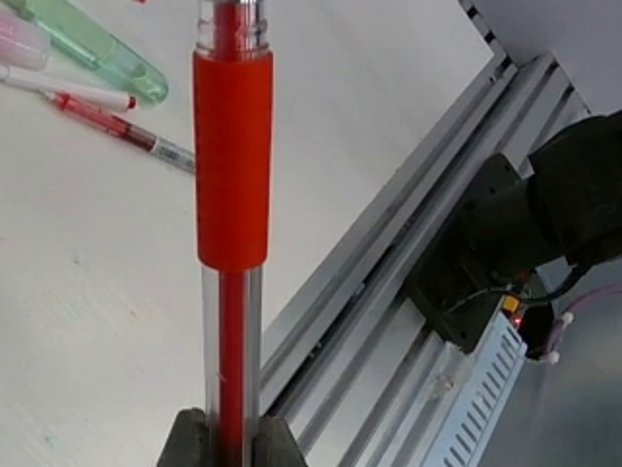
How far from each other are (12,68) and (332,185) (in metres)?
0.217

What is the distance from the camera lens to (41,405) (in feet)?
1.054

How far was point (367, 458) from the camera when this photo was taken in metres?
0.435

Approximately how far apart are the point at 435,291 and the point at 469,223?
0.229 ft

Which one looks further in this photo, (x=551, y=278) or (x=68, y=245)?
(x=551, y=278)

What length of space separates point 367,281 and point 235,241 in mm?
405

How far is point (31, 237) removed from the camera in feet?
1.154

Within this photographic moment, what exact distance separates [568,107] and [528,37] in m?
0.084

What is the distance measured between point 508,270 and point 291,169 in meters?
0.182

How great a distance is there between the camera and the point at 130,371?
14.08 inches

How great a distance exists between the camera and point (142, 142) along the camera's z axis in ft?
1.354

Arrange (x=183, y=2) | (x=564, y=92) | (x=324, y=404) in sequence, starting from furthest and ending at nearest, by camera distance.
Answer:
(x=564, y=92), (x=183, y=2), (x=324, y=404)

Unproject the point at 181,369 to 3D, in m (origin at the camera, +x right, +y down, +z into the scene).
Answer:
(-0.066, 0.069, 0.378)

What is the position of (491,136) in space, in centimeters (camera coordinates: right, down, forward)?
(15.2, -8.0, 67.0)

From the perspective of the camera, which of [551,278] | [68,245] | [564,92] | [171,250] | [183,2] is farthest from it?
[564,92]

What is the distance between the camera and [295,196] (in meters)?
0.484

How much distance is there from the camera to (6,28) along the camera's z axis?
378 mm

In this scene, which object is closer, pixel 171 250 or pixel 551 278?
pixel 171 250

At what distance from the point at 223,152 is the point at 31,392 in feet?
0.865

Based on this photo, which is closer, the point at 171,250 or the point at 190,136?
the point at 171,250

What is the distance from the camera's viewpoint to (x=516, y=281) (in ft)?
1.936

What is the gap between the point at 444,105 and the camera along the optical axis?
64.8cm

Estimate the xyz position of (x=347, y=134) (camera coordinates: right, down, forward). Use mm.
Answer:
(25, -68, 545)
